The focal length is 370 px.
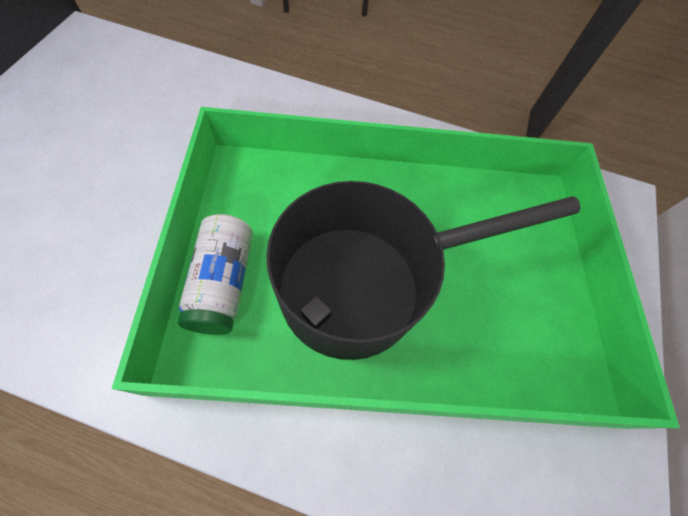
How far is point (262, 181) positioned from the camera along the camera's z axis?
584 millimetres

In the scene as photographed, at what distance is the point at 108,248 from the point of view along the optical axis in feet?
1.711

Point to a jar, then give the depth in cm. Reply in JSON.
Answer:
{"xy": [216, 275], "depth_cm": 44.0}

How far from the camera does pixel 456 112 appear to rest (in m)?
1.564

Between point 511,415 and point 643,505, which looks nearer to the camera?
point 511,415

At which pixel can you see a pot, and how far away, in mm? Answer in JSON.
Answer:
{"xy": [370, 262], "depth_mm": 531}

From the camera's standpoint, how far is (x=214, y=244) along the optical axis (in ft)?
1.494

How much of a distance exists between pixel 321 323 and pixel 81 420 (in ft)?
0.979

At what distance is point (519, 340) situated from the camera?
0.500m

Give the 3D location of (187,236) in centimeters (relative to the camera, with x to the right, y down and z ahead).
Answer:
(-22.1, -3.0, 52.1)

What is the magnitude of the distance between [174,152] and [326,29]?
4.840 ft

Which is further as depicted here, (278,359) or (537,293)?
(537,293)

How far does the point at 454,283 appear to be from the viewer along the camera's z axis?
0.530 metres

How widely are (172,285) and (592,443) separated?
565 mm

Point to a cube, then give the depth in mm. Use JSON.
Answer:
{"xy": [316, 313], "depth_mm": 465}

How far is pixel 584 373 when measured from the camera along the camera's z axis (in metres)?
0.486

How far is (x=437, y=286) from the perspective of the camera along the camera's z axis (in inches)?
16.03

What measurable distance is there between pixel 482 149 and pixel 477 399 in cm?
37.4

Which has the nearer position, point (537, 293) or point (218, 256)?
point (218, 256)

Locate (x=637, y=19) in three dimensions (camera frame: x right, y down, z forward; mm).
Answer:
(1559, -1267, 1951)
